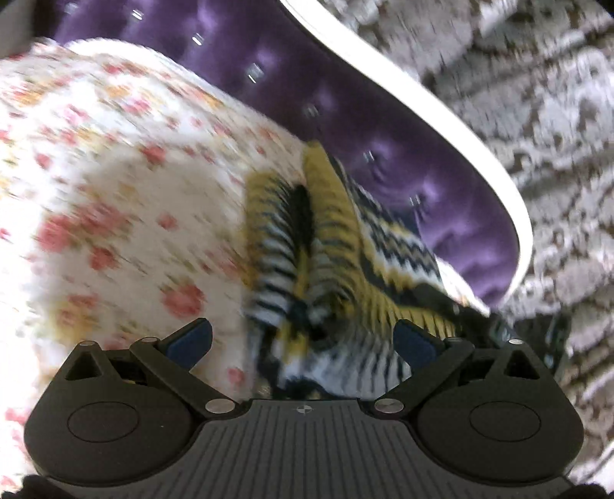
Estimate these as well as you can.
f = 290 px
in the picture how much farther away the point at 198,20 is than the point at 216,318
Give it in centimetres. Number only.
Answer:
8.0
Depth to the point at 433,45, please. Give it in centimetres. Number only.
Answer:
27.7
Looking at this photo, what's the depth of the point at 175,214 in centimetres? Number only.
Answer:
17.5
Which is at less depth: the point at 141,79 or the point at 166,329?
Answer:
point at 166,329
